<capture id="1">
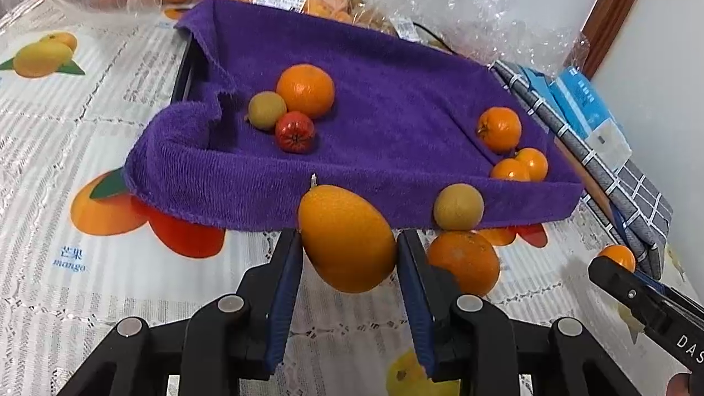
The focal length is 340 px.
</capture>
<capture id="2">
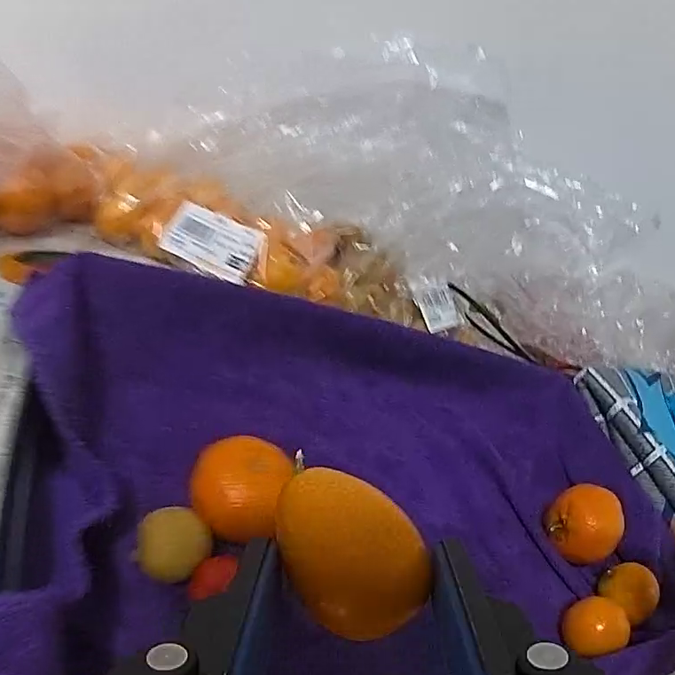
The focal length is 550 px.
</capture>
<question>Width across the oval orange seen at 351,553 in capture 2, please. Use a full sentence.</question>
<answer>For the oval orange seen at 351,553 in capture 2, the width is 4.1 centimetres.</answer>
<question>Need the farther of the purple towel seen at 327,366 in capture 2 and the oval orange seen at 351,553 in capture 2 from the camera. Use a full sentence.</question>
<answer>Of the pair the purple towel seen at 327,366 in capture 2 and the oval orange seen at 351,553 in capture 2, the one farther out is the purple towel.</answer>
